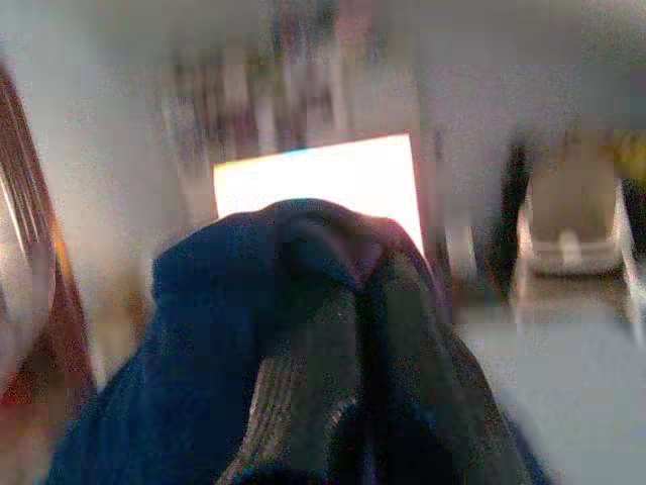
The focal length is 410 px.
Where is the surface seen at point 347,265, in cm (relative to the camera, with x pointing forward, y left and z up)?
(7.7, -0.5, -0.5)

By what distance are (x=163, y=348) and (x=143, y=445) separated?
0.75 inches

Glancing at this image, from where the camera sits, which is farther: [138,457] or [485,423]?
[138,457]

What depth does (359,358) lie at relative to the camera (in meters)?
0.06

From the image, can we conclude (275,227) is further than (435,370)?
Yes

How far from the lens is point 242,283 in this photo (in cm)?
8.1

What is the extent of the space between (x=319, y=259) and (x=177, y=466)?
4.7cm

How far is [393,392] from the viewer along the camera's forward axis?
60mm

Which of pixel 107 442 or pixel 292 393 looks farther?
pixel 107 442

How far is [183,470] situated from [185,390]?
14 millimetres

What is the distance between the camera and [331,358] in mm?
61

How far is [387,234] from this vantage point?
0.296ft

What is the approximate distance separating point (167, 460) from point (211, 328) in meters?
0.03

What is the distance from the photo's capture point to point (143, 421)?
8.3 centimetres

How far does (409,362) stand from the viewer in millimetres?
61

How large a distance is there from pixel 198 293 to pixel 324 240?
1.15 inches

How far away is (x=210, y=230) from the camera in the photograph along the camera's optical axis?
8.8 cm

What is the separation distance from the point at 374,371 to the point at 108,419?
71mm

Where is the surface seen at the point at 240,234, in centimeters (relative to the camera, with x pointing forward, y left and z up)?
(8.4, 1.7, 0.1)

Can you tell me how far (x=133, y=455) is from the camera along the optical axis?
83 millimetres

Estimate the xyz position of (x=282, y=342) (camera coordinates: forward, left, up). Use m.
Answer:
(0.067, 0.007, -0.017)
